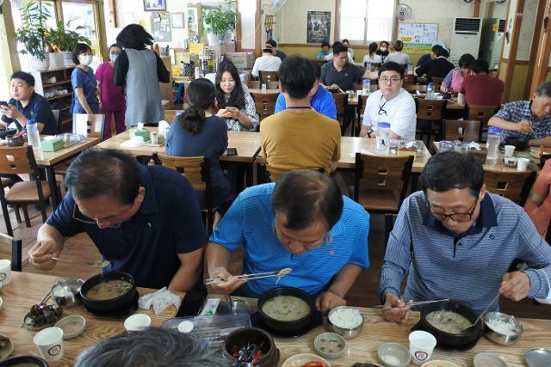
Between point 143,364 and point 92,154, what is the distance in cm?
94

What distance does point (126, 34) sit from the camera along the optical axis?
4.52 m

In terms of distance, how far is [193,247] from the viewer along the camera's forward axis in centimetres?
180

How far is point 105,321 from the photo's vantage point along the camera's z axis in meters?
1.43

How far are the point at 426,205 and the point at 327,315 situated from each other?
0.64 metres

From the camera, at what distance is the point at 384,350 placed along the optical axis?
1.32m

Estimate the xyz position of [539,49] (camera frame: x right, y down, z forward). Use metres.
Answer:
(5.02, -2.55, 7.97)

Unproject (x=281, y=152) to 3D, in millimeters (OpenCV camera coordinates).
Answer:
(40, -220, 2975)

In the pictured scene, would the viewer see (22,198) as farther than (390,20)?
No

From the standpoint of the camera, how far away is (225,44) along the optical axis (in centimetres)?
856

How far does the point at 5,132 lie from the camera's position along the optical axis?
3779 mm

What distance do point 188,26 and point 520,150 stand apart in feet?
22.9

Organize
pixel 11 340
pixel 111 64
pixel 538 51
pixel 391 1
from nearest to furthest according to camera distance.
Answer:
pixel 11 340
pixel 111 64
pixel 538 51
pixel 391 1

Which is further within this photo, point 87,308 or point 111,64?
point 111,64

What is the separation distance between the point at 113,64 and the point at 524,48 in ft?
25.4

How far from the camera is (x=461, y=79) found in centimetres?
663

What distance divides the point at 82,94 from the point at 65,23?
2.77m

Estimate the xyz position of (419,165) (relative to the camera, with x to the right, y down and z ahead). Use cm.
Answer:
(114, -14, 331)

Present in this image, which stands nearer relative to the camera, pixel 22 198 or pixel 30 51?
pixel 22 198

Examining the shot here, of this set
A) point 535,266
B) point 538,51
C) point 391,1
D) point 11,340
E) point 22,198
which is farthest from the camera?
point 391,1

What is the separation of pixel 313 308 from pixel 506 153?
8.75 ft

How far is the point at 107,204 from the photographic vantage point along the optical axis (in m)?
1.43

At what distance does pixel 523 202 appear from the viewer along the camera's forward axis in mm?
2896
